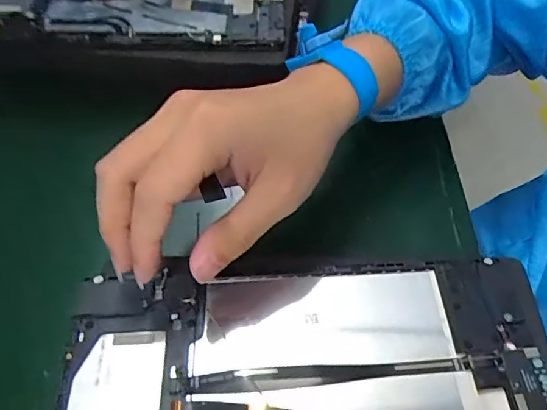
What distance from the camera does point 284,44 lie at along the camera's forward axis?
14.01 inches

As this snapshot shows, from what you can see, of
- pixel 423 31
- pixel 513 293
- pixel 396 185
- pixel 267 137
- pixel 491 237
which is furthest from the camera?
pixel 491 237

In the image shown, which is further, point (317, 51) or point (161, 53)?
point (161, 53)

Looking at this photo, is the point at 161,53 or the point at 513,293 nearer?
the point at 513,293

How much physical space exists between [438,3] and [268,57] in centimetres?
12.3

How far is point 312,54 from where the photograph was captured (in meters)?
0.284

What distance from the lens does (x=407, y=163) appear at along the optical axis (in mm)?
356

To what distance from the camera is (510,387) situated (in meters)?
0.229

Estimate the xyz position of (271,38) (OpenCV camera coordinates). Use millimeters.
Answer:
(-1, -122, 357)

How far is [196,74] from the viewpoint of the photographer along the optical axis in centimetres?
35.1

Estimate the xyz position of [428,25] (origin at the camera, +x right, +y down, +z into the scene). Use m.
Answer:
(0.097, -0.112, 0.293)

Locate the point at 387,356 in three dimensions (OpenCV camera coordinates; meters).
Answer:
(0.072, 0.096, 0.295)

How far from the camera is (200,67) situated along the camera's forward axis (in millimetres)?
350

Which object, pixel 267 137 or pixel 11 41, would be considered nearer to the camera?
pixel 267 137

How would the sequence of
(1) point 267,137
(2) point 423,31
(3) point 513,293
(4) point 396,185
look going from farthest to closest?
1. (4) point 396,185
2. (2) point 423,31
3. (3) point 513,293
4. (1) point 267,137

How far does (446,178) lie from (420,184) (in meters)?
0.019

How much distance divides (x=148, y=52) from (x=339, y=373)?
25.6 centimetres

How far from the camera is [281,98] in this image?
0.790 ft

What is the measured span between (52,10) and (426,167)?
1.000 ft

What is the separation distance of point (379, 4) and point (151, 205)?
0.200 m

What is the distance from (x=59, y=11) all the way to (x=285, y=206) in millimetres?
264

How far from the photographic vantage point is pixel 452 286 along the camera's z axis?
262mm

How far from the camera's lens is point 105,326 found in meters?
0.254
